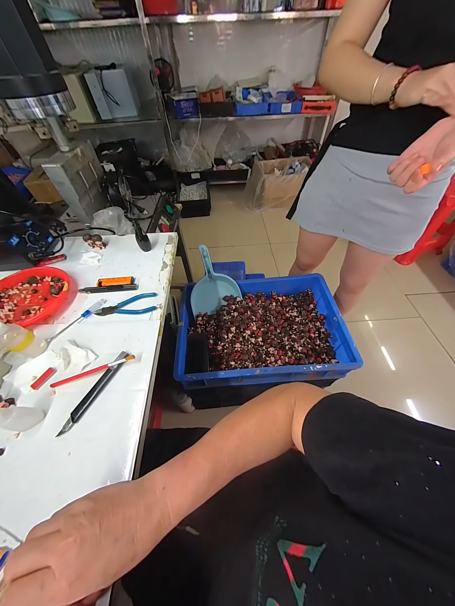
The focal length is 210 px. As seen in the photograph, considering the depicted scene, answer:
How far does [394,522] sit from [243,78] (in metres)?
2.71

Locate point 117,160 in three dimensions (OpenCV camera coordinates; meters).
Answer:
(-0.872, -1.134, 1.656)

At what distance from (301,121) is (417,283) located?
6.481 ft

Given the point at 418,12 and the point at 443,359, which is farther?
the point at 443,359

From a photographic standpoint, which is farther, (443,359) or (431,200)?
(443,359)

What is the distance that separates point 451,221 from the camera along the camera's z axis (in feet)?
4.61

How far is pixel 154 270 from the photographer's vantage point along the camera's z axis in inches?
20.51

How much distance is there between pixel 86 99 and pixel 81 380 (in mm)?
2090

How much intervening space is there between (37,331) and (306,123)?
9.426ft

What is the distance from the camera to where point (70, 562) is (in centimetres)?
17.6

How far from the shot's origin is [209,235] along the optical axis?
169.6 cm

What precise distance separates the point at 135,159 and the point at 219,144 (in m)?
0.80

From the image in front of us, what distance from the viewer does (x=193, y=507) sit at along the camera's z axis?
220 millimetres

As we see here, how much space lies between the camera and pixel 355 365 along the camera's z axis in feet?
2.12

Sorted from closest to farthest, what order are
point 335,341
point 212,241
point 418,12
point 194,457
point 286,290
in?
1. point 194,457
2. point 418,12
3. point 335,341
4. point 286,290
5. point 212,241

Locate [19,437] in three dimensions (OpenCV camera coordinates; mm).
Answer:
(-316, 204, 317)

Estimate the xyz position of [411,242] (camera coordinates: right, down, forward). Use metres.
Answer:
(0.525, -0.173, 0.598)

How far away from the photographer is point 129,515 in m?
0.20

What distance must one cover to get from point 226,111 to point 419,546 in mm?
2236

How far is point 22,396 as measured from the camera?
0.35 metres

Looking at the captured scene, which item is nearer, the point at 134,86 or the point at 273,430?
the point at 273,430

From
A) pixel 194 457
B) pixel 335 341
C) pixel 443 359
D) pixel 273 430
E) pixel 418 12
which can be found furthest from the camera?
pixel 443 359

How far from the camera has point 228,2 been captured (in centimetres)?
125.1
